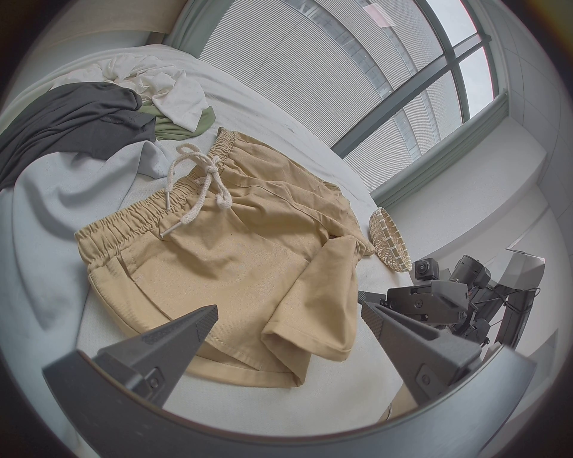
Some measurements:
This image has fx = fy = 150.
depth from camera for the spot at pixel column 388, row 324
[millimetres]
62mm
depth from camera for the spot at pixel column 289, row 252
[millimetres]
221mm
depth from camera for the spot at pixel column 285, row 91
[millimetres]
880mm
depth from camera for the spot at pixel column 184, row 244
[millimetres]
124mm
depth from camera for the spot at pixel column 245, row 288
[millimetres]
149mm
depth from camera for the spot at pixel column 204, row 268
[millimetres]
133mm
